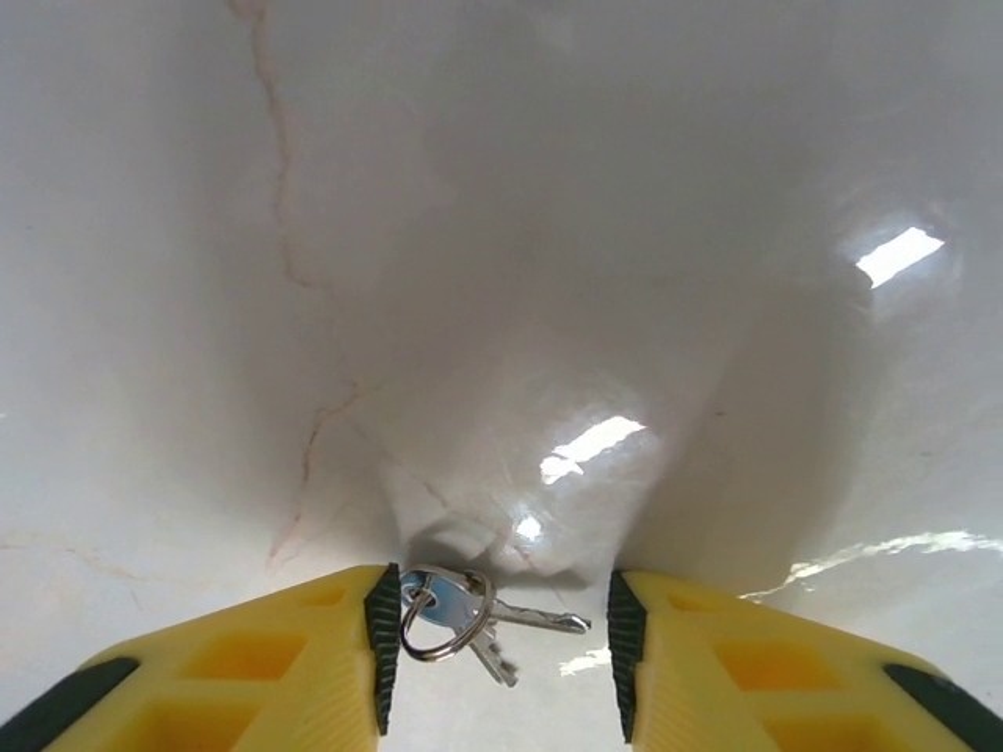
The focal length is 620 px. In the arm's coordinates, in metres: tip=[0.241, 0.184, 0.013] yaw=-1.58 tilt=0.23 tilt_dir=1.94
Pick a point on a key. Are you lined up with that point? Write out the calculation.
Key: at (452, 603)
Spot straight below the gripper: (510, 582)
Gap right in the image: about -0.009 m
Gap up in the image: about -0.005 m
Image right, in the arm's axes = (cos(yaw), sin(yaw)) = (cos(-1.58), sin(-1.58)) = (-0.009, -1.000)
Image up, in the arm's axes = (-sin(yaw), cos(yaw)) = (1.000, -0.009)
Move = gap right * image right + gap up * image up = -0.009 * (-0.009, -1.000) + (-0.005) * (1.000, -0.009) = (-0.005, 0.009) m
Target = tip + move = (0.241, 0.184) + (-0.005, 0.009) = (0.236, 0.193) m
Distance to move = sqrt((-0.005)^2 + 0.009^2) = 0.010 m
Lined up (within 0.02 m)? 0.010 < 0.02, so yes
